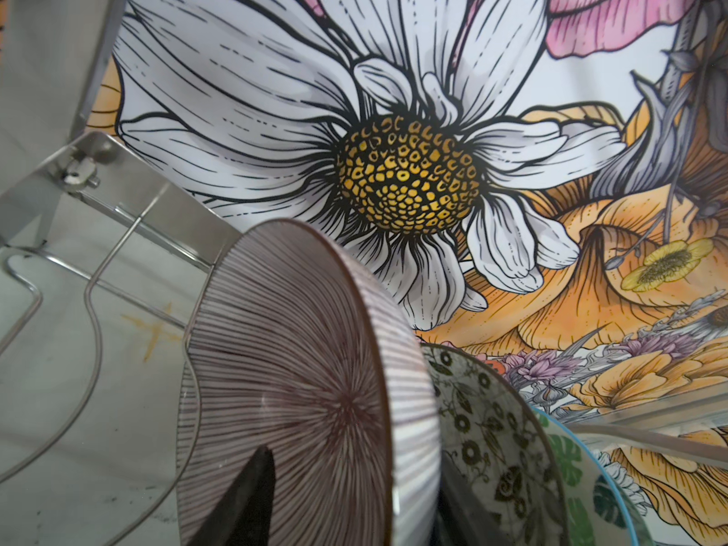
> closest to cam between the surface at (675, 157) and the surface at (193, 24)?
surface at (193, 24)
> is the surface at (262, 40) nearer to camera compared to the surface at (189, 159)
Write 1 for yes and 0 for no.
1
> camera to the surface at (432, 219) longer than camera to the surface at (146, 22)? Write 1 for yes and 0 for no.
1
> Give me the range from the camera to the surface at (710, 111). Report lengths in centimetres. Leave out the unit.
20.1
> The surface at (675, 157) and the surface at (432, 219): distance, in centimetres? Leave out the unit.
16.0
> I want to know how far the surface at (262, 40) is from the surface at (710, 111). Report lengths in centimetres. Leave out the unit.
26.4
